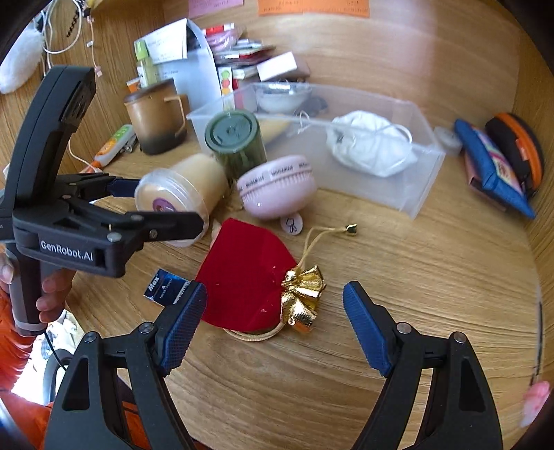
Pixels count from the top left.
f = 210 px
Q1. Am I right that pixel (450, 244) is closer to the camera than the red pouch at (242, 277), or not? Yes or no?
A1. no

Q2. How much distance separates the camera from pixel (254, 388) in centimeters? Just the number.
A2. 10.4

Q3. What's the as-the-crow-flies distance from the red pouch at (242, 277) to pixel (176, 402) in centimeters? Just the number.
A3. 10.0

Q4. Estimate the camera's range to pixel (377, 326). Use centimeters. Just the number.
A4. 7.1

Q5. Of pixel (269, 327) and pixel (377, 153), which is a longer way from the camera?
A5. pixel (377, 153)

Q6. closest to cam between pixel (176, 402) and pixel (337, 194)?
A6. pixel (176, 402)

